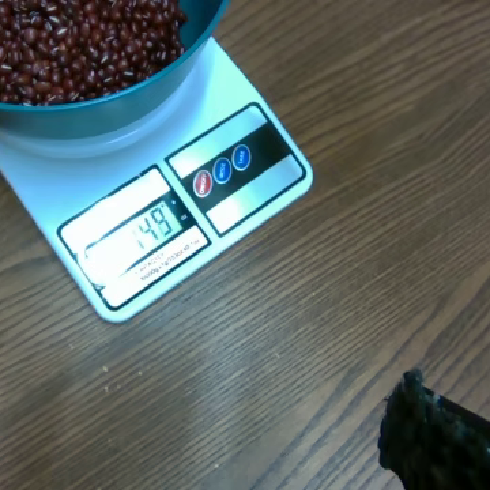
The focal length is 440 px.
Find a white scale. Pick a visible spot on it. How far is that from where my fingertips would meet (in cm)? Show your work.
Where the fingertips would meet: pixel (179, 402), depth ≈ 9.5 cm
White scale: pixel (147, 195), depth ≈ 24.9 cm
Ahead = object depth - fingertip depth = 24.9 - 9.5 = 15.4 cm
Right of the fingertips ≈ -2.0 cm
Down from the fingertips ≈ -6.2 cm
Distance = √(ahead² + right² + down²) = √(15.4² + (-2.0)² + (-6.2)²) = 16.7 cm
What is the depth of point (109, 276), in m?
0.240
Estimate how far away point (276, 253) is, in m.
0.267
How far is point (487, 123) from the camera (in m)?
0.299
